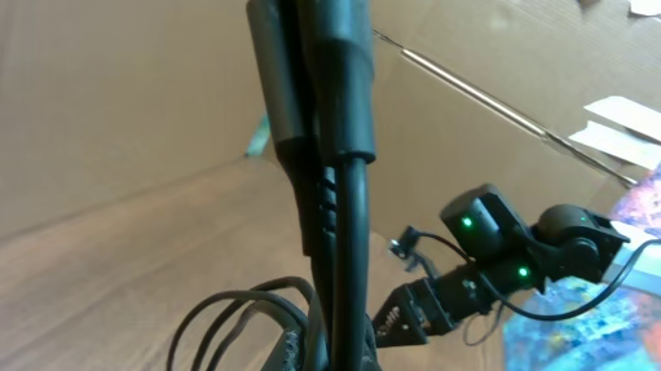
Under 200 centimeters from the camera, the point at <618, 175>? Yes
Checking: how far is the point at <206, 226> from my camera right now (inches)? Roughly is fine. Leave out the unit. 32
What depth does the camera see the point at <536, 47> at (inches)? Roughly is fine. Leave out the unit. 36
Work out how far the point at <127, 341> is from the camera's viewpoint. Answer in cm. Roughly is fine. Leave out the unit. 54
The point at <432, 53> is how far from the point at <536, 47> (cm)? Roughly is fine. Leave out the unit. 22
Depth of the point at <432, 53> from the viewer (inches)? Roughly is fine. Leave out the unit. 39
